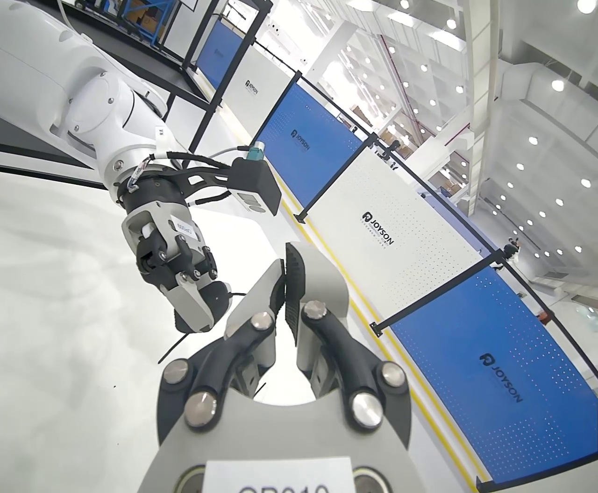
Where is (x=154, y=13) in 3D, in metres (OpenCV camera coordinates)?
(-1.207, -1.975, 1.834)

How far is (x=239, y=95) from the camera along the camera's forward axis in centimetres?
208.8

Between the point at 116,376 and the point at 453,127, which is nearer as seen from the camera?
the point at 116,376

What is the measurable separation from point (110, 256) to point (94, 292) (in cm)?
6.7

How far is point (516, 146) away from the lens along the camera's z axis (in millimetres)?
4204

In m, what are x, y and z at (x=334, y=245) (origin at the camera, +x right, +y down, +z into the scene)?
(0.319, 0.048, 1.798)

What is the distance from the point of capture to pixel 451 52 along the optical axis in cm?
360.8

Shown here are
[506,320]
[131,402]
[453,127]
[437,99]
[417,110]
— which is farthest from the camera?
[417,110]

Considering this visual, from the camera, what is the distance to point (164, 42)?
6.836 ft

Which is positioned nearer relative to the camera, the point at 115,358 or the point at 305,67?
the point at 115,358

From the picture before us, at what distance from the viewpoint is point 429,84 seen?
4650mm

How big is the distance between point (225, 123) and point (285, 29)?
337.7 cm

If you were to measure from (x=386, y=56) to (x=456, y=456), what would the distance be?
20.119 ft

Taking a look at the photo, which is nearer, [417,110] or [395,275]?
[395,275]

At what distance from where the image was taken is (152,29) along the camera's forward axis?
189.3 centimetres

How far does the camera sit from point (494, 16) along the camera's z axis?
2864 millimetres

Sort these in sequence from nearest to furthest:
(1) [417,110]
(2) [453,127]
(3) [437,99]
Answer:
1. (2) [453,127]
2. (3) [437,99]
3. (1) [417,110]

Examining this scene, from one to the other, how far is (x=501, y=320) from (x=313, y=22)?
553.2cm

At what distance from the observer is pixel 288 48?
13.980 ft

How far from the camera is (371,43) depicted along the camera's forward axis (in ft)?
14.611

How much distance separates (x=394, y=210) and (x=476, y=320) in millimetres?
875

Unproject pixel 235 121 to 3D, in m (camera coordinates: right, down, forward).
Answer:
(-0.563, -1.136, 2.181)

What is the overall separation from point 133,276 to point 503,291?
6.018 feet
